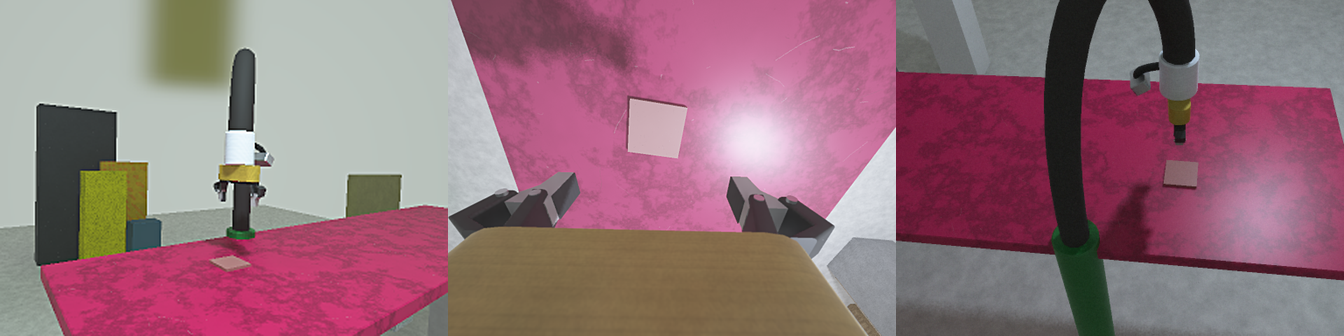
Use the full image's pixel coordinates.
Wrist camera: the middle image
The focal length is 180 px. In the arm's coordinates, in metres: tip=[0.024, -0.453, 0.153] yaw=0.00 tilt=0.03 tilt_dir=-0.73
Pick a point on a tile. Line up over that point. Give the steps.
Tile: at (655, 127)
Spot straight below the gripper: (661, 122)
Offset right in the image ≈ -0.006 m
Offset up in the image ≈ -0.007 m
Image right, in the arm's axes = (cos(yaw), sin(yaw)) = (cos(0.00), sin(0.00)) = (1.000, 0.000)
Image up, in the arm's axes = (-sin(yaw), cos(yaw)) = (0.000, 1.000)
Move = offset right × image right + offset up × image up = -0.006 × (1.000, 0.000) + (-0.007) × (0.000, 1.000) = (-0.006, -0.007) m
New position = tip + move = (0.024, -0.453) + (-0.006, -0.007) = (0.018, -0.460) m
Length of the move = √((-0.006)² + (-0.007)²) = 0.009 m
Lined up already (within 0.02 m)? 0.009 < 0.02, so yes
